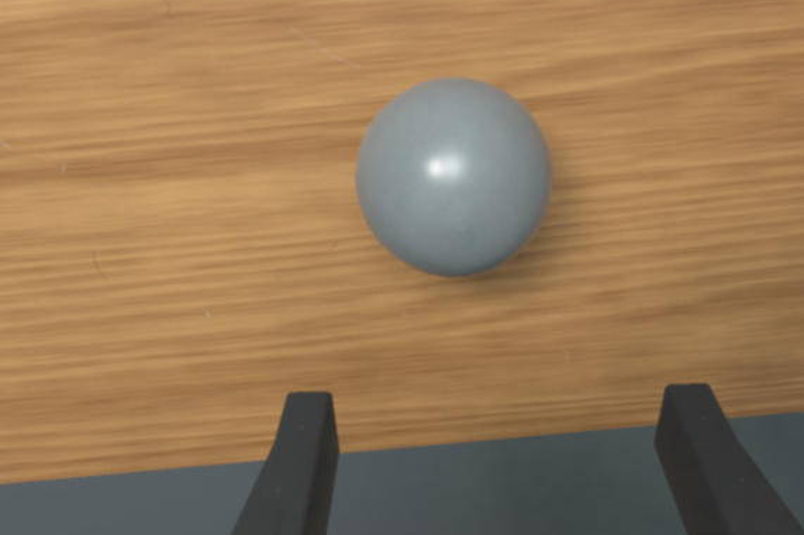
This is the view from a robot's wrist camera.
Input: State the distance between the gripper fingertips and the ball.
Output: It's 0.066 m.
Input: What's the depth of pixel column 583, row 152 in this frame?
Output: About 0.228 m from the camera.
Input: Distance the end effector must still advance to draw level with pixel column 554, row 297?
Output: Looks like 0.118 m.
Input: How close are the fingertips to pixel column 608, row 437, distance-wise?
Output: My estimate: 0.183 m.
